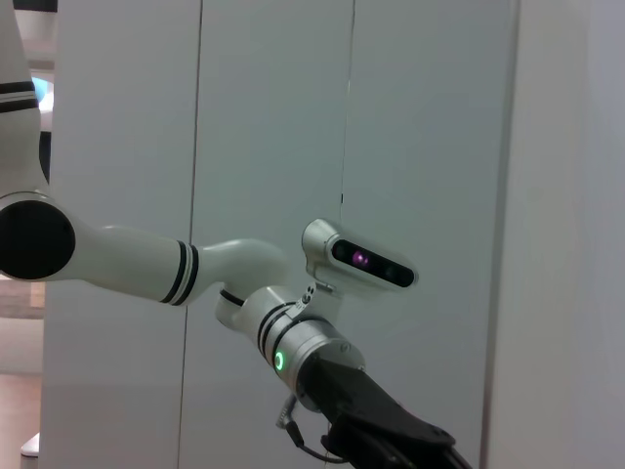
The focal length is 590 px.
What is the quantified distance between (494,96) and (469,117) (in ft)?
0.231

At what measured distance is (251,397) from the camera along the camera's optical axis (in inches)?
55.49

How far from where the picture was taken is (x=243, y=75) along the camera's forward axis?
1373mm

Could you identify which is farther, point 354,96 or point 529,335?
point 354,96

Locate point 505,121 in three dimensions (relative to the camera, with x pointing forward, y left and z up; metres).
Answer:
(1.317, -0.412, 0.255)

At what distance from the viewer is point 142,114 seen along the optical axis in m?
1.402

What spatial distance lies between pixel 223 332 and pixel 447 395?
1.776 feet

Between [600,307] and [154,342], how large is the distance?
0.988 meters

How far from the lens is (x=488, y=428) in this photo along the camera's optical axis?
4.471 feet

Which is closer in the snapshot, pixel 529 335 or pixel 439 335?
pixel 529 335

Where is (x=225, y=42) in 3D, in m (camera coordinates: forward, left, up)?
(1.371, 0.216, 0.448)

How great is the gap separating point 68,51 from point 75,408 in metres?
0.857

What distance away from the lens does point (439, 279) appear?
1.351m

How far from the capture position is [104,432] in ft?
4.774

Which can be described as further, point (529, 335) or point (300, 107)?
point (300, 107)

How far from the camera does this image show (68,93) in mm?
1407

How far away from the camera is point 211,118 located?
4.558ft

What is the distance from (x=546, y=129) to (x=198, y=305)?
33.56 inches

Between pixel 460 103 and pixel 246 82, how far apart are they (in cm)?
48.9

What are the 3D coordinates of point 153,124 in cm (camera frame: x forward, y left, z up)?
(140.2, 39.0, 26.5)

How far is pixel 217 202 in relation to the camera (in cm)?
140.2
